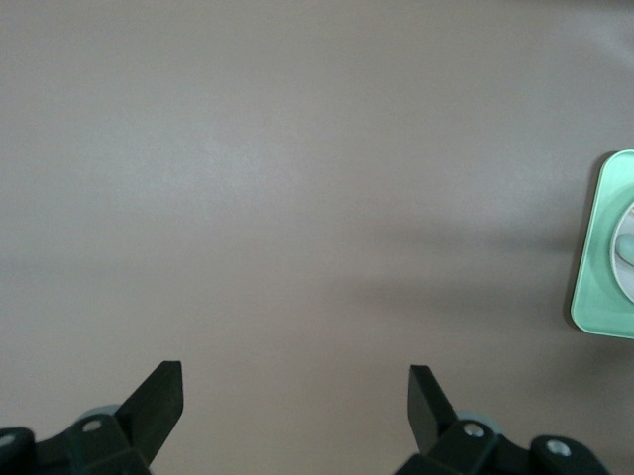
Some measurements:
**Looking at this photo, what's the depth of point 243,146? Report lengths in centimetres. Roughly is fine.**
55 cm

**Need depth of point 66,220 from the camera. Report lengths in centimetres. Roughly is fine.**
57 cm

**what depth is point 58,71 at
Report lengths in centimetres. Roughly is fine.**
54 cm

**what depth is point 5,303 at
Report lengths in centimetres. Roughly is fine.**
58 cm

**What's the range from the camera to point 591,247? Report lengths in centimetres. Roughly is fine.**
55 cm

